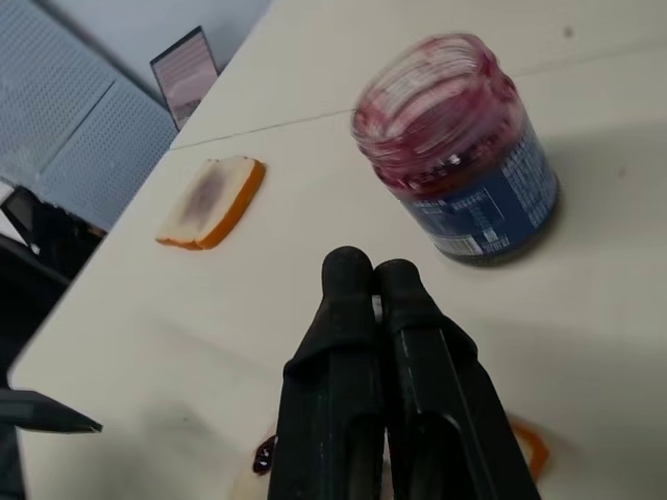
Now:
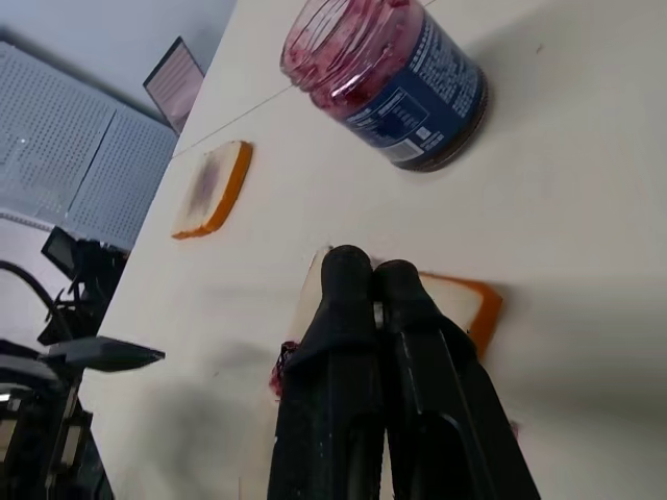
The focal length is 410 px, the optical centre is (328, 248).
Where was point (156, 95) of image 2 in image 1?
[162, 76]
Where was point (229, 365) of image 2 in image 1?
[204, 415]
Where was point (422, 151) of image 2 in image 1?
[482, 252]
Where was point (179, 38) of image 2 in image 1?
[199, 27]
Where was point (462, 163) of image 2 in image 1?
[520, 272]
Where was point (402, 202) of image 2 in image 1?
[442, 294]
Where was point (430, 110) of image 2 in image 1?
[506, 216]
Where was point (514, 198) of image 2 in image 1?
[582, 335]
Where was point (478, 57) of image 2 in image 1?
[552, 158]
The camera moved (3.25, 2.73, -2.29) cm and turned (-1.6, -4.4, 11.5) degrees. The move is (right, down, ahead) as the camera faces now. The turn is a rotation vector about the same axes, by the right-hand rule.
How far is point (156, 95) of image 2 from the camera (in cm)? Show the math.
Same point in image 1: (162, 76)
Lens distortion: small
Corrected for the turn = (162, 76) rotated by (1.6, 4.4, -11.5) degrees = (165, 101)
Parallax in x = 165 − 156 = 9 px, too small to triangulate
Depth ≈ 120.8 cm
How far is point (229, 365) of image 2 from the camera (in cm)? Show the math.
Same point in image 1: (204, 415)
Lens distortion: small
Corrected for the turn = (204, 415) rotated by (1.6, 4.4, -11.5) degrees = (272, 417)
Parallax in y = 417 − 365 = 52 px
Pixels from centre = 417 − 248 = 169 px
Depth = (focal length × move down − pixels from centre × move ahead) ÷ parallax = (410 × 2.73 − 169 × (-2.29)) ÷ 52 = (1119.3 − (-387.01)) ÷ 52 = 1506.31 ÷ 52 = 29.0 cm
